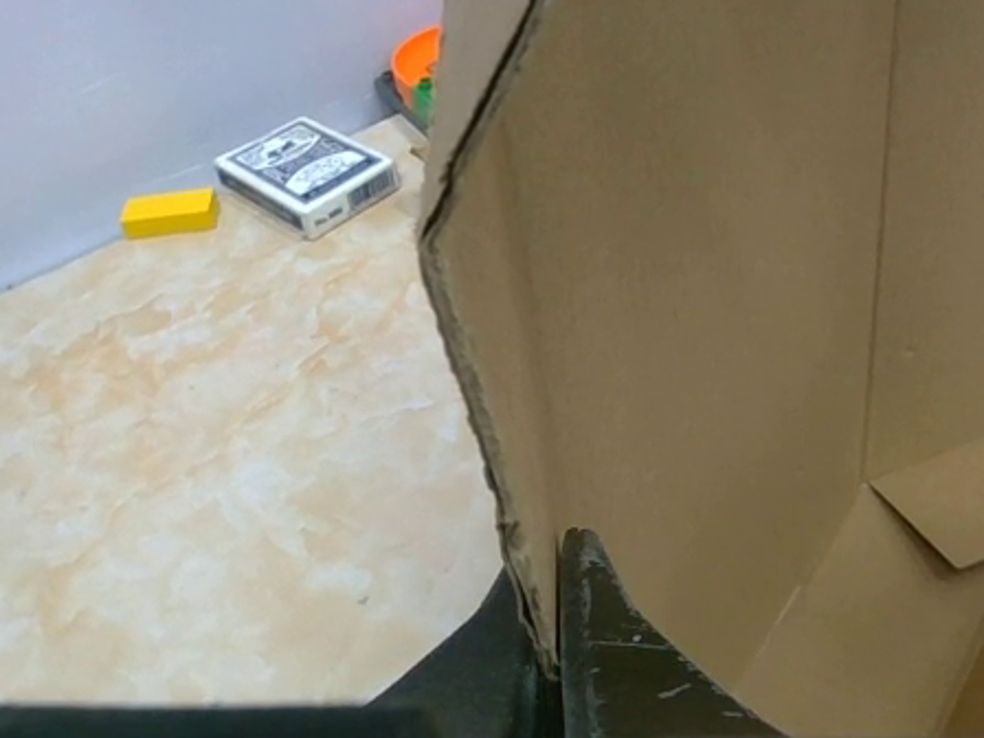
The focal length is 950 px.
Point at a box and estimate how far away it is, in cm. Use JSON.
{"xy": [302, 172], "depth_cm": 53.7}
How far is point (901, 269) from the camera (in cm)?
32.1
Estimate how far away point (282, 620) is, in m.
0.352
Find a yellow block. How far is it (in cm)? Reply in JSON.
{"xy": [165, 211], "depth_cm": 53.2}
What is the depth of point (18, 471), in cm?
41.5
